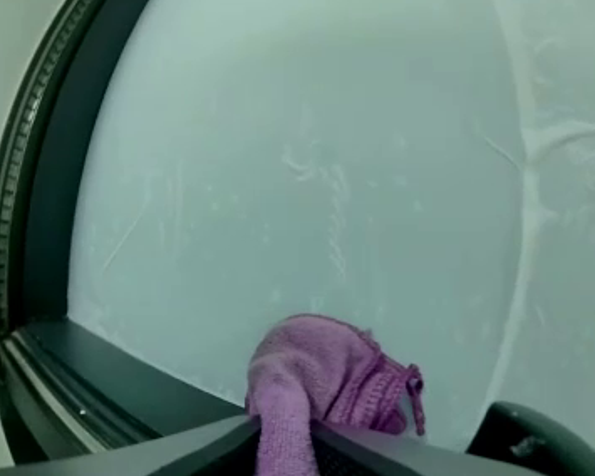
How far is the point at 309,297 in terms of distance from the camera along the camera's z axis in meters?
0.141

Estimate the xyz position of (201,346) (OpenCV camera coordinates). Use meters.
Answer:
(-0.069, 0.075, 0.162)

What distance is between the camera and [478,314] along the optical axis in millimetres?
109

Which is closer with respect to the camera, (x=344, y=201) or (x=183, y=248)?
(x=344, y=201)

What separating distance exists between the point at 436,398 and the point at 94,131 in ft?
1.345

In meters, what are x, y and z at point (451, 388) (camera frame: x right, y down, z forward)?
(0.084, 0.077, 0.107)

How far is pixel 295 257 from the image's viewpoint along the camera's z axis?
147mm

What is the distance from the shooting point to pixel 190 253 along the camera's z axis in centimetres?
17.4

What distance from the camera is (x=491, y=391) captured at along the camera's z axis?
99 mm

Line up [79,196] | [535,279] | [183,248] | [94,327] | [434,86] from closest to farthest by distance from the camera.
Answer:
[535,279] < [434,86] < [183,248] < [94,327] < [79,196]

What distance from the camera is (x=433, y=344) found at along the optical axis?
11.4cm

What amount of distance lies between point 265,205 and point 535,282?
15.8 centimetres

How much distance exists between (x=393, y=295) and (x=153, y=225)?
7.26 inches

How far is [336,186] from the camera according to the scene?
145 mm

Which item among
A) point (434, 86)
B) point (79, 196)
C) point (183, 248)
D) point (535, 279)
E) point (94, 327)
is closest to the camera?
point (535, 279)

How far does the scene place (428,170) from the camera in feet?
0.424

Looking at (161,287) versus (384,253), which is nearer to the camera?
(384,253)

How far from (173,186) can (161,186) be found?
14 millimetres

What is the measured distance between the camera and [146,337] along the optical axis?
183 millimetres

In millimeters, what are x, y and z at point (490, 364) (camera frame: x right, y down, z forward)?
(103, 62, 102)

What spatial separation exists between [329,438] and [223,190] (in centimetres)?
15.7

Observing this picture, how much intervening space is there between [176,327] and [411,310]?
0.163m

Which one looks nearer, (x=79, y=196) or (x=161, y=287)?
(x=161, y=287)
